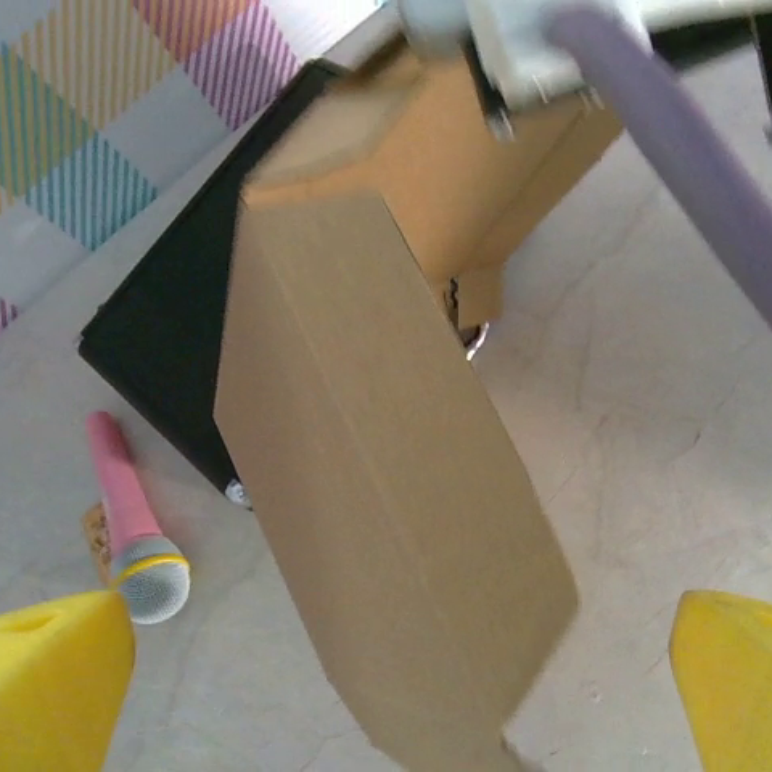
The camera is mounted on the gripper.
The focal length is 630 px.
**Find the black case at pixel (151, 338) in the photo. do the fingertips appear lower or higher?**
lower

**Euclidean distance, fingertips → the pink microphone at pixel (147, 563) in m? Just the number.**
0.367

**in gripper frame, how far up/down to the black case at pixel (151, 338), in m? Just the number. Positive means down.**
0.091

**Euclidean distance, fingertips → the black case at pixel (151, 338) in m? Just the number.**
0.399

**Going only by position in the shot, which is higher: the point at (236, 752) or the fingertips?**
the fingertips

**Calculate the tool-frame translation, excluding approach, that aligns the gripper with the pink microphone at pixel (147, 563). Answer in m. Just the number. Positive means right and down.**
(-0.164, 0.211)

